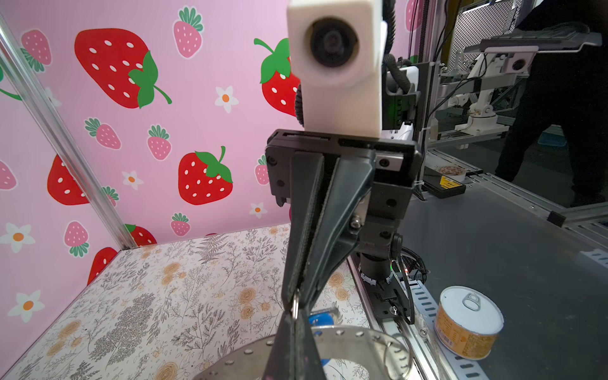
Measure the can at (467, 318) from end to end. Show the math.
Physical size ≈ 9.6 cm
Endpoints: (451, 350), (480, 293)
Size in the image = √((480 - 451)² + (350 - 293)²) = 64 px
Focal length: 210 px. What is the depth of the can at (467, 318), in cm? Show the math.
Distance from the camera = focal length · physical size / size in the image = 210 · 9.6 / 64 = 31.5 cm
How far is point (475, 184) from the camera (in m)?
0.704
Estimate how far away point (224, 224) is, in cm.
75.0
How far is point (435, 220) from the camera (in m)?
0.590
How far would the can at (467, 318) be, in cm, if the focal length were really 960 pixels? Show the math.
Distance from the camera = focal length · physical size / size in the image = 960 · 9.6 / 64 = 144.0 cm
